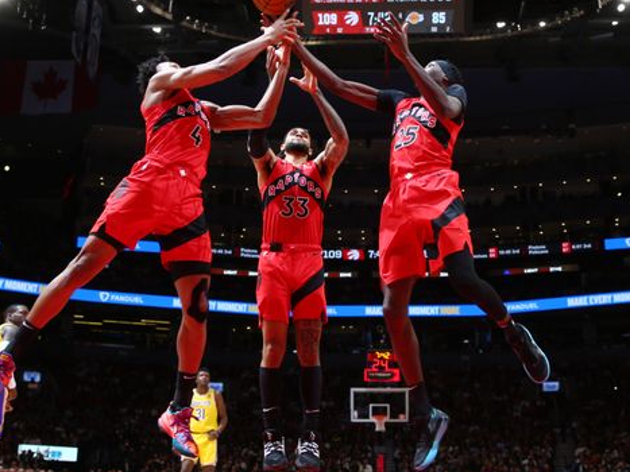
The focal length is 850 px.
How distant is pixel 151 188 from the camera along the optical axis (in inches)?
226

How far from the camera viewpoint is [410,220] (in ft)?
19.1

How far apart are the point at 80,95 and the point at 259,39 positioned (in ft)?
65.6

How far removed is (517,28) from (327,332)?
61.2 feet

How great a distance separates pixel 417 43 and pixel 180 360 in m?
18.5

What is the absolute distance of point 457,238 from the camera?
5736mm

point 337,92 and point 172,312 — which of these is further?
point 172,312

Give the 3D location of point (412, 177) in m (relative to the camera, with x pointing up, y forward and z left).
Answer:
(0.41, 5.93, -0.68)

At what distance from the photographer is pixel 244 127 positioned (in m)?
6.56

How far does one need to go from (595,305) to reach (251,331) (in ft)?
48.6

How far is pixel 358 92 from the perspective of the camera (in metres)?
6.56

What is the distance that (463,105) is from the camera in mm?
6019

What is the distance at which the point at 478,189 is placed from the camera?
38.5 meters

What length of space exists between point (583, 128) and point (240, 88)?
47.3 ft

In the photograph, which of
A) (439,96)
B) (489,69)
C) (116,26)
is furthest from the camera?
(489,69)

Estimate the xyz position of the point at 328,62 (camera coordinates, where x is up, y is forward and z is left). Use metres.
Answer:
(5.10, 24.88, -0.40)

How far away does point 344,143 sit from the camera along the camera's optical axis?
22.6ft

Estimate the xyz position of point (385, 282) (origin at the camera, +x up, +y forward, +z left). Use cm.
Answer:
(-33, 603, -50)

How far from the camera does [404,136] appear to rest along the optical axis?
20.1ft

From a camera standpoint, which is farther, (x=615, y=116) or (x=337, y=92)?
(x=615, y=116)

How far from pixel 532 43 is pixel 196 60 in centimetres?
1019

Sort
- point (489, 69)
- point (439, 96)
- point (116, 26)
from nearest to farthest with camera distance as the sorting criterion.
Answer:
1. point (439, 96)
2. point (116, 26)
3. point (489, 69)

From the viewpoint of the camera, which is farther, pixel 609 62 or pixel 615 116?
pixel 615 116
